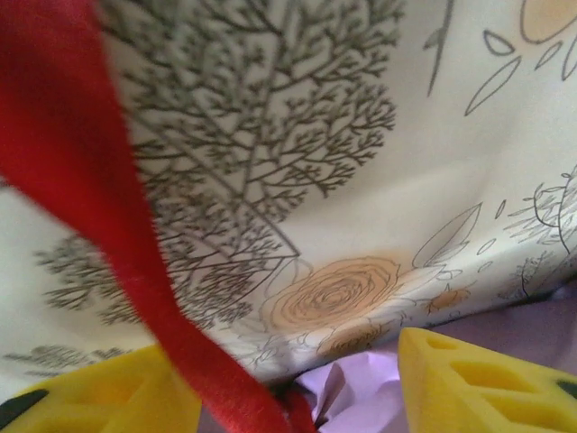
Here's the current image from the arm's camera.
1. What's the additional depth of the point at (106, 354) compared with the point at (235, 223)?
2.2 cm.
2. What's the additional depth of the point at (544, 286) compared with the point at (225, 347)?
5.5 cm.
3. What's the additional depth of the point at (361, 348) compared with the point at (397, 174)?
7.9 cm.
